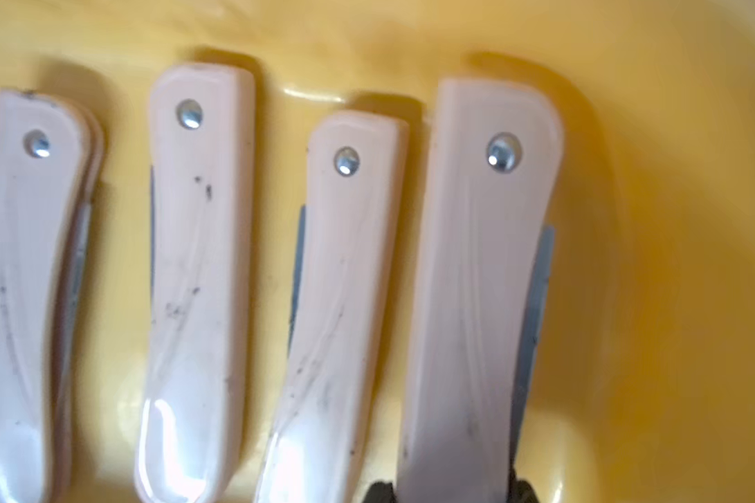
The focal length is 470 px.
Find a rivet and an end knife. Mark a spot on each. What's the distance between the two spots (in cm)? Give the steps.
Rivet: at (504, 152), depth ≈ 8.2 cm
End knife: at (481, 311), depth ≈ 8.4 cm
Gap in the image plane ≈ 2.6 cm
Depth gap = 8.4 - 8.2 = 0.2 cm
Total distance = √(gap in the image plane² + depth gap²) = √(2.6² + 0.2²) = 2.6 cm
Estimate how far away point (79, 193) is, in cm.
11.0
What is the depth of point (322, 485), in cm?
10.8
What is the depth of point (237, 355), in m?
0.11
